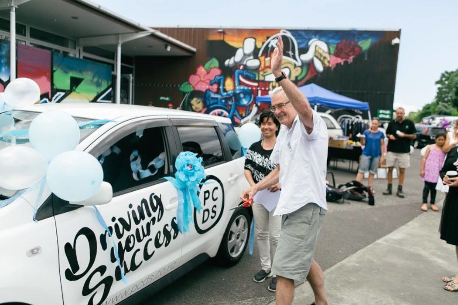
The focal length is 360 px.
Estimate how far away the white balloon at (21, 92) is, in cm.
290.8
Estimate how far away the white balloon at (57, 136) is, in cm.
199.7
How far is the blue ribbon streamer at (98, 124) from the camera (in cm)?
246.7
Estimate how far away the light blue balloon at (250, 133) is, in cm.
429.3
